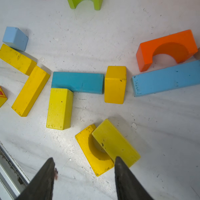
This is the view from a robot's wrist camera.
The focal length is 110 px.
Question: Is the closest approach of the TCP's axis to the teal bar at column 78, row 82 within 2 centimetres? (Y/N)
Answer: N

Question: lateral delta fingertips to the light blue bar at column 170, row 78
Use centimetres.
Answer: Right 11.7 centimetres

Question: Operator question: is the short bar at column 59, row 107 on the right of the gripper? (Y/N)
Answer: N

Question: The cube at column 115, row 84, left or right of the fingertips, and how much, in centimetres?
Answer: Right 4.4 centimetres

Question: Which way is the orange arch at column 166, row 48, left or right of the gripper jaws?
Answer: Right

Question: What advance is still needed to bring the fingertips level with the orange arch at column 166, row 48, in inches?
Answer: 4.2 inches

